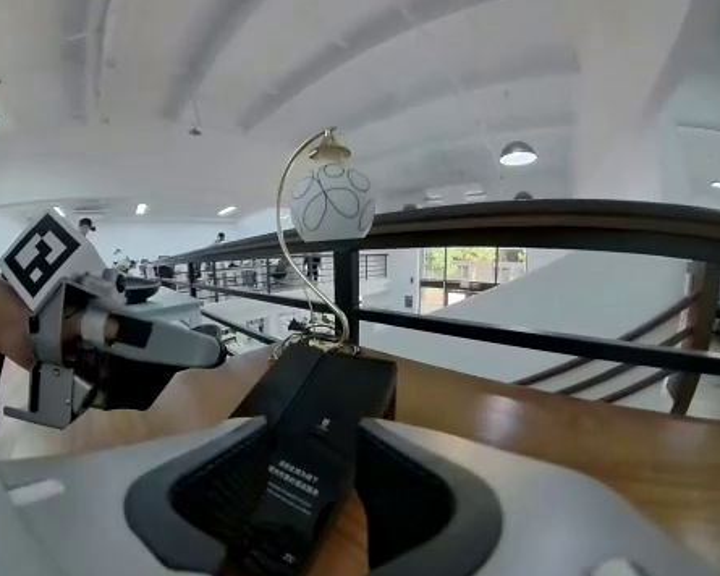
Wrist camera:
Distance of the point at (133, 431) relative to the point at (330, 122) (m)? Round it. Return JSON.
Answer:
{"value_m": 5.4}
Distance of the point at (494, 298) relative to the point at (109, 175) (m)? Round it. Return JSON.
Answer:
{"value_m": 5.6}
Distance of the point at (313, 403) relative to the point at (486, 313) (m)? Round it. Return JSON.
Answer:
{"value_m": 2.0}
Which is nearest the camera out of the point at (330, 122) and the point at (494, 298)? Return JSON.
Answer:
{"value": "point at (494, 298)"}
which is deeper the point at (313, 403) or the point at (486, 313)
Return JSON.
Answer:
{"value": "point at (486, 313)"}
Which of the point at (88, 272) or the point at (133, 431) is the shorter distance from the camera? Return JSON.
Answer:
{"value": "point at (88, 272)"}
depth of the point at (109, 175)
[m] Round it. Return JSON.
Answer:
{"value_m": 2.6}
